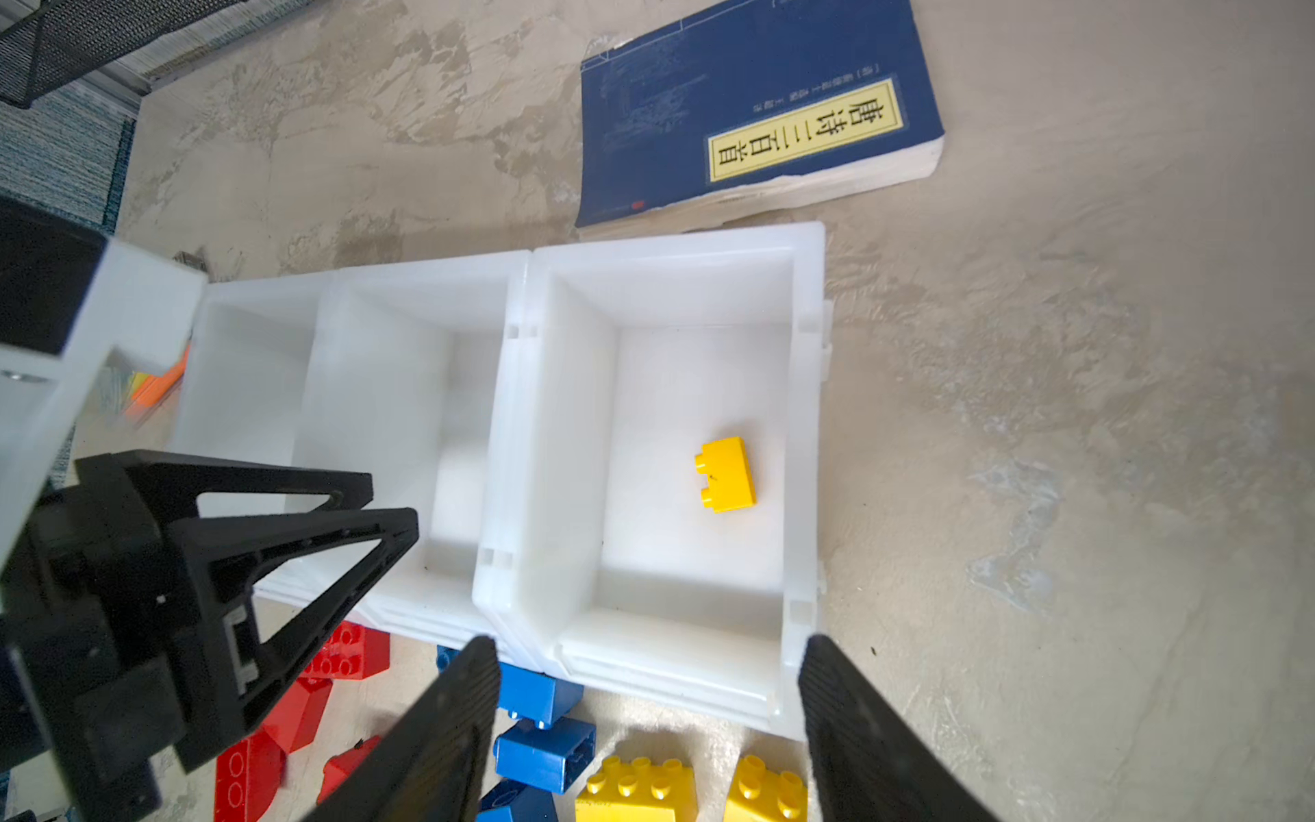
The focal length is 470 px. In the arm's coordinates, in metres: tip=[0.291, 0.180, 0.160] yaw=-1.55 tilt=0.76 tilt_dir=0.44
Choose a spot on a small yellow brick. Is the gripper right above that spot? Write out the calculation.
Small yellow brick: pixel (769, 797)
Going straight down, the gripper lands at: (751, 577)
Gap right in the image ≈ 0.005 m
Gap up in the image ≈ -0.081 m
Image right, in the arm's axes = (cos(yaw), sin(yaw)) = (cos(-1.55), sin(-1.55)) = (0.021, -1.000)
Image up, in the arm's axes = (-sin(yaw), cos(yaw)) = (1.000, 0.021)
Move = gap right · image right + gap up · image up = 0.005 · (0.021, -1.000) + (-0.081) · (1.000, 0.021) = (-0.081, -0.007) m
New position = tip + move = (0.291, 0.180) + (-0.081, -0.007) = (0.210, 0.173) m
Length of the move = √((-0.081)² + (-0.007)²) = 0.081 m
Lined up (within 0.02 m)? 0.081 ≥ 0.02, so no
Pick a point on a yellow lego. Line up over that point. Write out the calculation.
Yellow lego: pixel (728, 494)
Going straight down, the gripper lands at: (751, 577)
Gap right in the image ≈ -0.007 m
Gap up in the image ≈ 0.037 m
Image right, in the arm's axes = (cos(yaw), sin(yaw)) = (cos(-1.55), sin(-1.55)) = (0.021, -1.000)
Image up, in the arm's axes = (-sin(yaw), cos(yaw)) = (1.000, 0.021)
Move = gap right · image right + gap up · image up = -0.007 · (0.021, -1.000) + 0.037 · (1.000, 0.021) = (0.037, 0.008) m
New position = tip + move = (0.291, 0.180) + (0.037, 0.008) = (0.328, 0.188) m
Length of the move = √(0.037² + 0.008²) = 0.038 m
Lined up before moving (within 0.02 m)? 0.038 ≥ 0.02, so no
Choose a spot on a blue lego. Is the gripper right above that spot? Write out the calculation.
Blue lego: pixel (541, 757)
Going straight down, the gripper lands at: (751, 577)
Gap right in the image ≈ -0.098 m
Gap up in the image ≈ -0.076 m
Image right, in the arm's axes = (cos(yaw), sin(yaw)) = (cos(-1.55), sin(-1.55)) = (0.021, -1.000)
Image up, in the arm's axes = (-sin(yaw), cos(yaw)) = (1.000, 0.021)
Move = gap right · image right + gap up · image up = -0.098 · (0.021, -1.000) + (-0.076) · (1.000, 0.021) = (-0.078, 0.096) m
New position = tip + move = (0.291, 0.180) + (-0.078, 0.096) = (0.213, 0.276) m
Length of the move = √((-0.078)² + 0.096²) = 0.124 m
Lined up (within 0.02 m)? 0.124 ≥ 0.02, so no
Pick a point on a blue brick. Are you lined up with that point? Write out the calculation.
Blue brick: pixel (527, 797)
Going straight down, the gripper lands at: (751, 577)
Gap right in the image ≈ -0.114 m
Gap up in the image ≈ -0.102 m
Image right, in the arm's axes = (cos(yaw), sin(yaw)) = (cos(-1.55), sin(-1.55)) = (0.021, -1.000)
Image up, in the arm's axes = (-sin(yaw), cos(yaw)) = (1.000, 0.021)
Move = gap right · image right + gap up · image up = -0.114 · (0.021, -1.000) + (-0.102) · (1.000, 0.021) = (-0.104, 0.112) m
New position = tip + move = (0.291, 0.180) + (-0.104, 0.112) = (0.187, 0.292) m
Length of the move = √((-0.104)² + 0.112²) = 0.153 m
Lined up (within 0.02 m)? 0.153 ≥ 0.02, so no
